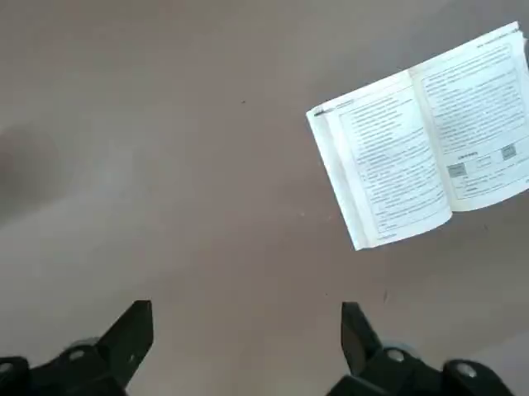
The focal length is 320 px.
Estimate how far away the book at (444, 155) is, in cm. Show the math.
True span ≈ 23.9 cm
Opposite edges: (409, 68), (467, 210)
Apparent span = √((467 − 409)² + (210 − 68)²) = 153 px
Distance from the camera = focal length × true span ÷ apparent span = 320 × 23.9 ÷ 153 = 50.0 cm
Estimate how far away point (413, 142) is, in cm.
46.6
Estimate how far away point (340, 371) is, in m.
0.572
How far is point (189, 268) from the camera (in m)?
0.516
